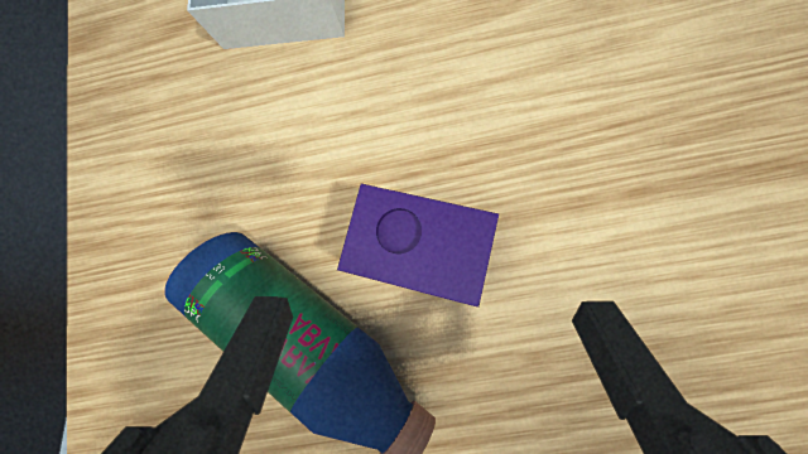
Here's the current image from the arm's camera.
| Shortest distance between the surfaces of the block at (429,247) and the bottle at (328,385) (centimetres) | 2.2 centimetres |
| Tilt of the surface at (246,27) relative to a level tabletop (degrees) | 90° |
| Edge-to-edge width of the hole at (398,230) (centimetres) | 2.2 centimetres |
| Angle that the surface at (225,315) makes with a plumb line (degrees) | 86° |
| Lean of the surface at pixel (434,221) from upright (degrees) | 90° |
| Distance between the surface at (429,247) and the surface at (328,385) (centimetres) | 7.7 centimetres |
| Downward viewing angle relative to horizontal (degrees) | 80° |
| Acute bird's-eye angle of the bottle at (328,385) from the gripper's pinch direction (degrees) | 36° |
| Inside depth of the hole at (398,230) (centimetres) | 0.5 centimetres |
